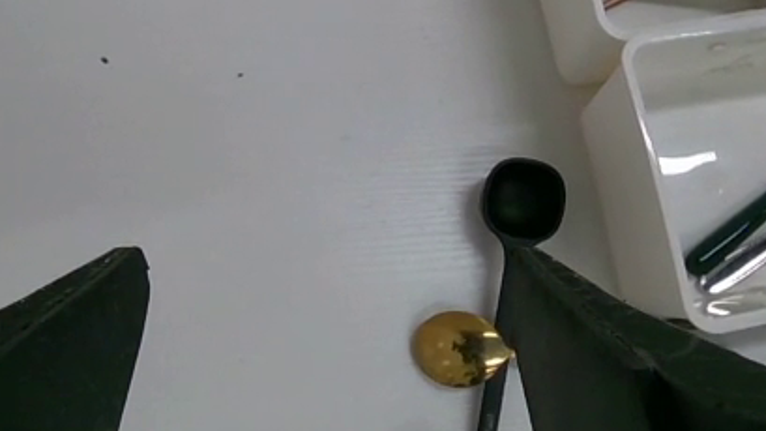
**Question:** Does the gold spoon @ (459, 349) fit in 0.9 inches of space side to side? (yes/no)
**Answer:** No

**Question:** What's the 3D distance the black spoon @ (525, 190) to the gold spoon @ (459, 349)? Give it in inches. Digits only.
**Answer:** 3.7

